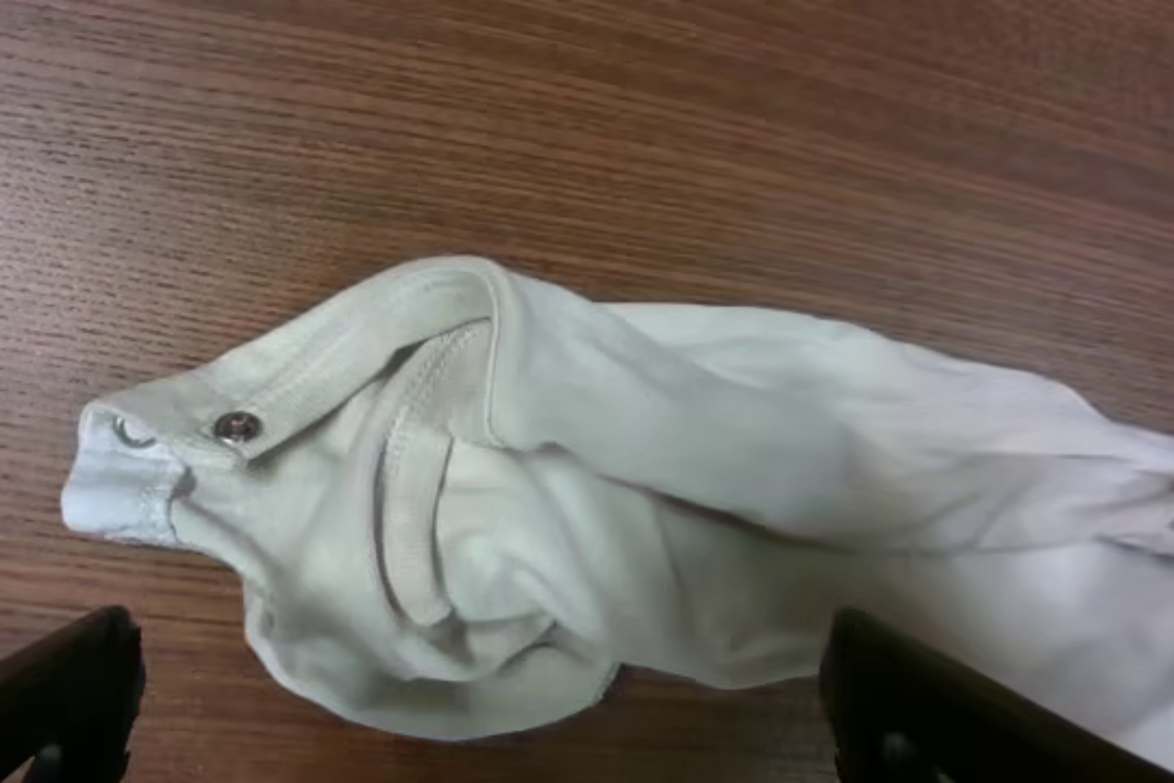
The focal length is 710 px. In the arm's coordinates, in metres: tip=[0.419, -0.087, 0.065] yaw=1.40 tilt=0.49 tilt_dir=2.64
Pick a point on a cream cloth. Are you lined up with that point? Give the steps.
Cream cloth: pixel (470, 514)
Going straight down, the gripper lands at: (435, 544)
Gap right in the image: about 0.008 m
Gap up in the image: about 0.006 m
Image right, in the arm's axes = (cos(yaw), sin(yaw)) = (cos(1.40), sin(1.40)) = (0.170, 0.985)
Image up, in the arm's axes = (-sin(yaw), cos(yaw)) = (-0.985, 0.170)
Move = gap right * image right + gap up * image up = 0.008 * (0.170, 0.985) + 0.006 * (-0.985, 0.170) = (-0.005, 0.009) m
Goal = tip + move = (0.419, -0.087) + (-0.005, 0.009) = (0.414, -0.078) m
Distance to move = sqrt((-0.005)^2 + 0.009^2) = 0.010 m
Lined up (within 0.02 m)? 0.010 < 0.02, so yes
